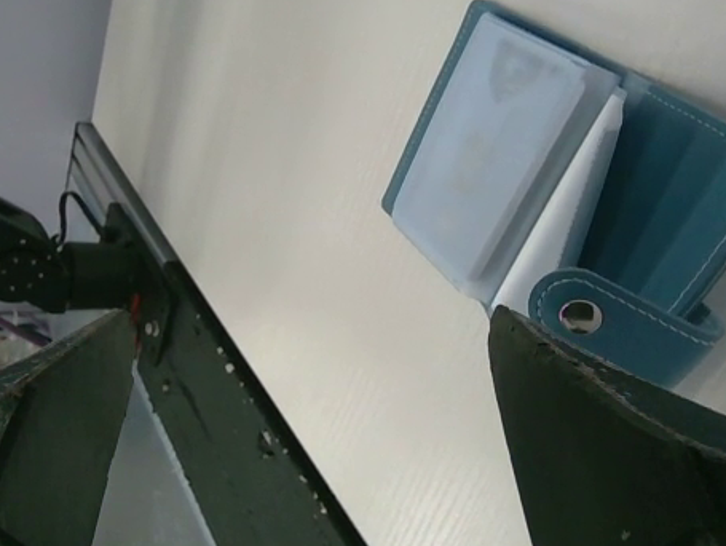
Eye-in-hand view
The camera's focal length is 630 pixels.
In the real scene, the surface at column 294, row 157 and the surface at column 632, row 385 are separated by 0.300 m, point to point.
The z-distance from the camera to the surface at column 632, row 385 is 0.101 m.
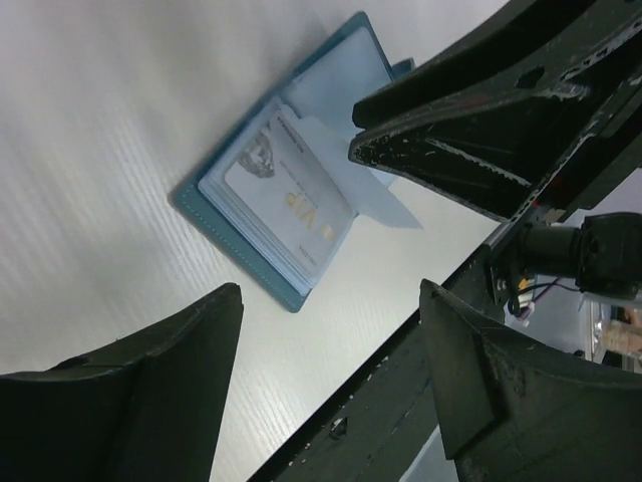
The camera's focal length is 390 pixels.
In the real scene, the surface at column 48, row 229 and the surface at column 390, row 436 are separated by 0.295 m, point to point.
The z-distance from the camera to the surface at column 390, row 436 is 0.330 m.
